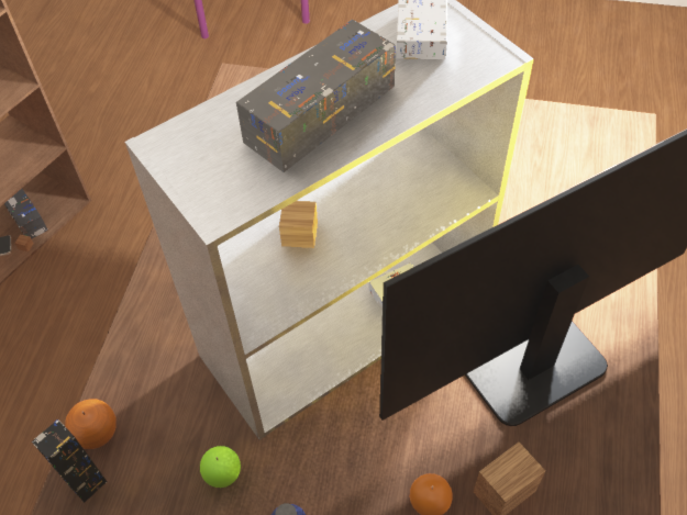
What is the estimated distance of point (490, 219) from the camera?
4.380 feet

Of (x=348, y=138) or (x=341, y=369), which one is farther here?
(x=341, y=369)

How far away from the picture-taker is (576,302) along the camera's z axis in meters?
1.237

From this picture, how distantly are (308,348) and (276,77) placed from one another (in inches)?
23.70

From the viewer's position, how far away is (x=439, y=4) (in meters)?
1.085

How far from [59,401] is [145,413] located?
3.057 feet

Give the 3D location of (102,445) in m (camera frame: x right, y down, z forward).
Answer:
(-0.390, 0.305, 1.325)

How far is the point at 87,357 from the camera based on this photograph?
227.5 cm

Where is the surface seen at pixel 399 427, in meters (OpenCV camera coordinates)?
(0.092, 0.280, 1.358)

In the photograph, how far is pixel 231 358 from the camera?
1.163 m

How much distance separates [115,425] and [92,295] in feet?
3.689

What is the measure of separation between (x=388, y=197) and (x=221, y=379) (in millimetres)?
409

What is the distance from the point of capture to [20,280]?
95.70 inches

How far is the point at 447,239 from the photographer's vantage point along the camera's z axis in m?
1.500

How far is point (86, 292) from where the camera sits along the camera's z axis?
2400 millimetres

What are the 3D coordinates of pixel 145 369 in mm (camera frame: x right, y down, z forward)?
(-346, 196, 1430)

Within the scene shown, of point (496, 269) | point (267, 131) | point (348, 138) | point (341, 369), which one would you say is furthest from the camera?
point (341, 369)

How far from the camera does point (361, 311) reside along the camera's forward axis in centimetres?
147.5

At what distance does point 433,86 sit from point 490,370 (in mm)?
562

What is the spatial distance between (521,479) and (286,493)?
0.364 metres

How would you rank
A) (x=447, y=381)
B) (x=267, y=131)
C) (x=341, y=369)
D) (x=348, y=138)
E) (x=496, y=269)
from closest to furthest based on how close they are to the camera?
(x=267, y=131)
(x=348, y=138)
(x=496, y=269)
(x=447, y=381)
(x=341, y=369)

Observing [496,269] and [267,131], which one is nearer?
[267,131]

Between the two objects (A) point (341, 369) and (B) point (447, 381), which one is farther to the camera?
(A) point (341, 369)
